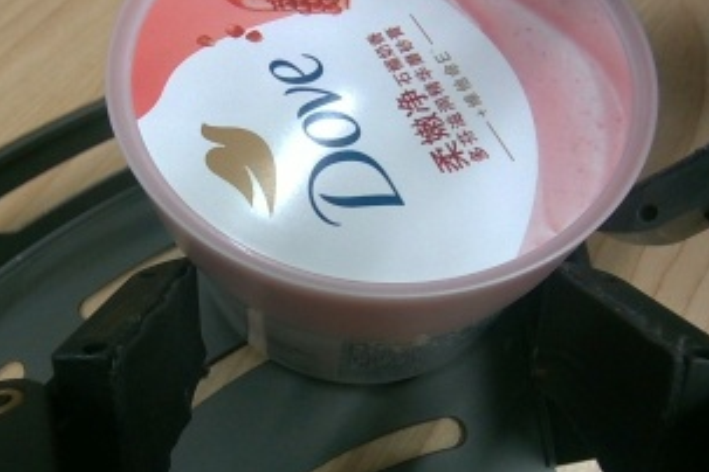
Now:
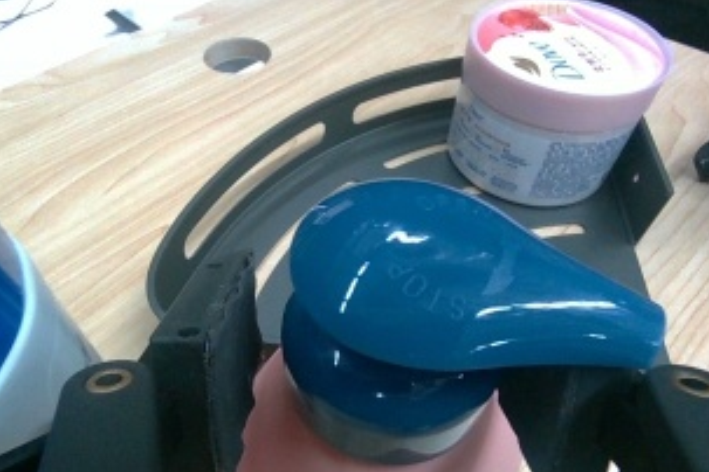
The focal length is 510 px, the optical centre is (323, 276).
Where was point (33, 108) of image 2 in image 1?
out of view
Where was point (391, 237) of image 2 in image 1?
out of view
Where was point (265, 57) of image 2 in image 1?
out of view
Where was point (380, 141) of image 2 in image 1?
[81, 243]
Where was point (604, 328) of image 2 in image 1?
out of view
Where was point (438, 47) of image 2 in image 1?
out of view
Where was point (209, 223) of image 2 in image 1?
out of view
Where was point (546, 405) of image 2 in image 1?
on the gripper
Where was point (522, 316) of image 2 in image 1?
out of view
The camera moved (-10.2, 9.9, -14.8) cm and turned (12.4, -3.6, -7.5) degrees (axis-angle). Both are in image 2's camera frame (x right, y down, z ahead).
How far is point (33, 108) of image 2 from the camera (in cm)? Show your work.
Same point in image 1: out of view, so can't triangulate
Estimated depth ≈ 33.7 cm
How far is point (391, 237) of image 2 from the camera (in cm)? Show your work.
Same point in image 1: out of view, so can't triangulate
Estimated depth ≈ 6.8 cm
